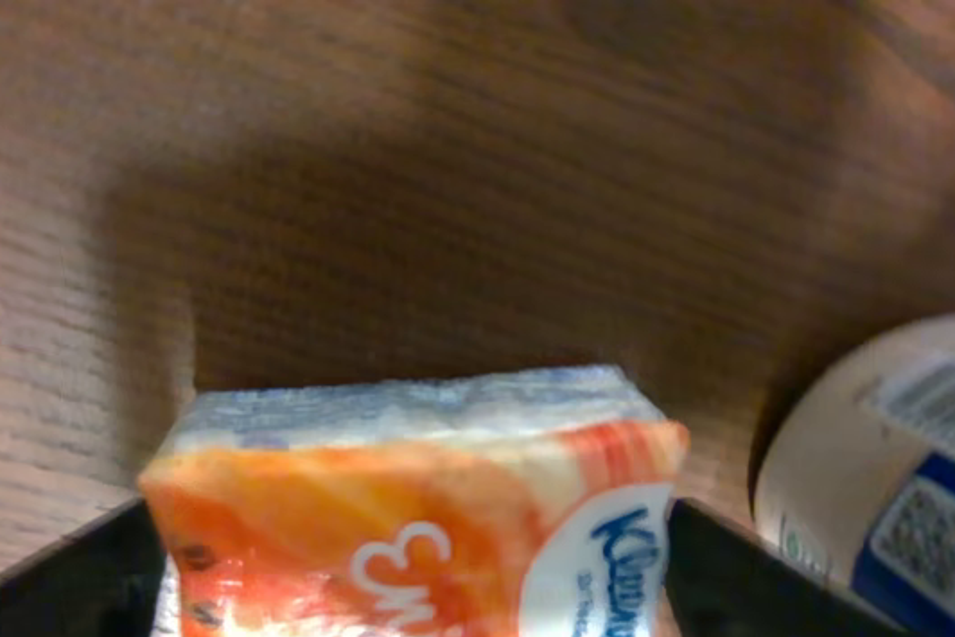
Aligning with the orange Kleenex tissue pack. Lateral correction? Vertical correction? Roughly is fine. Answer: 0.00 meters to the left, 0.02 meters up
